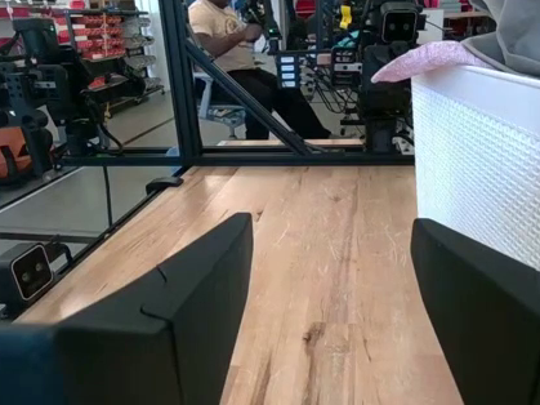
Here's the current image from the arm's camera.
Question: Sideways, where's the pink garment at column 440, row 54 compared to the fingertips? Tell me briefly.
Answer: My estimate is 83mm right.

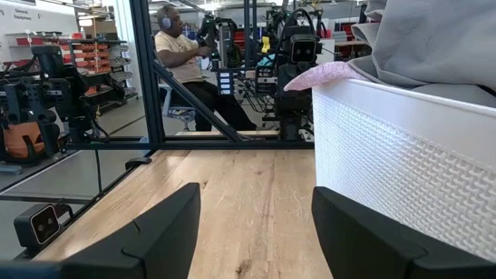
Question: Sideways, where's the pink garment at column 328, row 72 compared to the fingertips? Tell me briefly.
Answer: My estimate is 80mm right.

